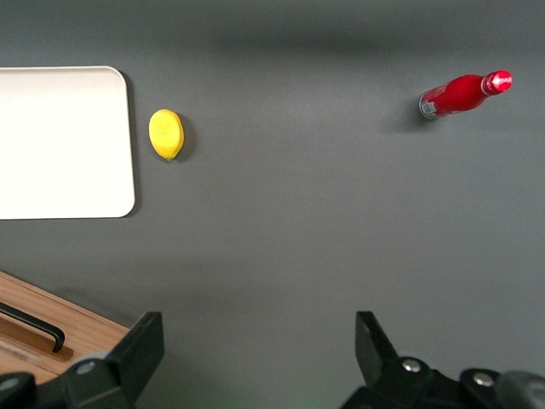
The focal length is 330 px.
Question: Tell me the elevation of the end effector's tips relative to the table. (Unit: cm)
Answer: 46.8

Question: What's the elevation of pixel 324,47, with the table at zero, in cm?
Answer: 0.0

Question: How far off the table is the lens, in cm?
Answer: 61.5

